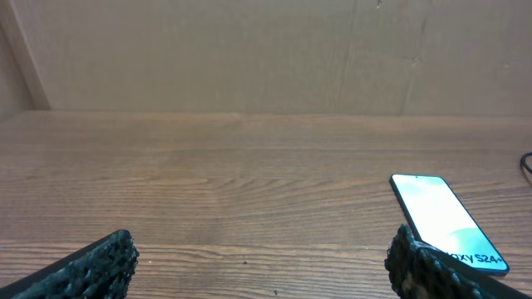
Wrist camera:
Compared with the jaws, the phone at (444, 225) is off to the right.
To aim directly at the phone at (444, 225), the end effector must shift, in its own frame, down.
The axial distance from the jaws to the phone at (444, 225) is 0.17m.
